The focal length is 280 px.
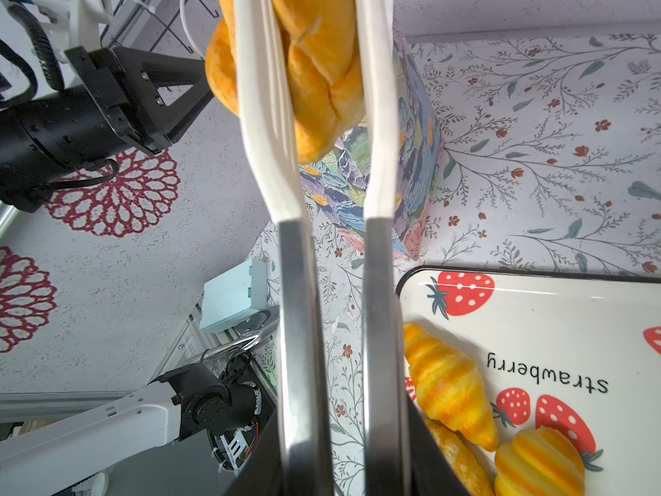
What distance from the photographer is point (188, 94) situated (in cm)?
27.2

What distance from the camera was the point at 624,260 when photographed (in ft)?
0.92

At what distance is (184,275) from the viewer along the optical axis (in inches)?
26.67

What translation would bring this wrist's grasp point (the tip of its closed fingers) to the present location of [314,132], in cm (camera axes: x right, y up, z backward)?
(-1.1, 9.4, -2.2)

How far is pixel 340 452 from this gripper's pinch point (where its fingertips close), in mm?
369

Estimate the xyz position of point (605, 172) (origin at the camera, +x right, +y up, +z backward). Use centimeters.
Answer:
(33.8, 8.7, -31.6)

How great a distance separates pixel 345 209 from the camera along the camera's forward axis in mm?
328

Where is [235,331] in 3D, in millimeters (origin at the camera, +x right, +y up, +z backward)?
(-196, -164, -602)

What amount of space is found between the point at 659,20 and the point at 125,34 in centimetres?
76.0

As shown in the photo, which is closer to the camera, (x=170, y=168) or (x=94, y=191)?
(x=94, y=191)

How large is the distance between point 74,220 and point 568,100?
811mm

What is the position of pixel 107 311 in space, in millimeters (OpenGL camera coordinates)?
(-457, -121, -606)

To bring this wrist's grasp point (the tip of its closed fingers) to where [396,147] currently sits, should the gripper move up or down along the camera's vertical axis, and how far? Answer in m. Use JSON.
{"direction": "up", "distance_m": 0.075}

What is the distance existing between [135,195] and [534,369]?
2.255 feet

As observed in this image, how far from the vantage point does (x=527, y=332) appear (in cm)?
30.9

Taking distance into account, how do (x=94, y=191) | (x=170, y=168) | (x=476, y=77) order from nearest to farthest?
(x=476, y=77), (x=94, y=191), (x=170, y=168)

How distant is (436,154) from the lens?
0.43m

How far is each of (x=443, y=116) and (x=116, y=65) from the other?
1.508ft

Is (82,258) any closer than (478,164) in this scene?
No

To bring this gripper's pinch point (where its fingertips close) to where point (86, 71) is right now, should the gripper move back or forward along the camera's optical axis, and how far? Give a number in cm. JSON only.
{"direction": "forward", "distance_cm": 12.7}

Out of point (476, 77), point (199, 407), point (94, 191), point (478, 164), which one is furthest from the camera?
point (94, 191)

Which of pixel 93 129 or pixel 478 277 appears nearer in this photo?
pixel 93 129

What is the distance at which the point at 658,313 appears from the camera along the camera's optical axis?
252mm

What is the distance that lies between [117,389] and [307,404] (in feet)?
2.75

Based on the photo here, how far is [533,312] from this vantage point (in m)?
0.31

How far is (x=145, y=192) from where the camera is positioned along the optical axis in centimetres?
56.2

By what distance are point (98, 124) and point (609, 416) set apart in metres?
0.53
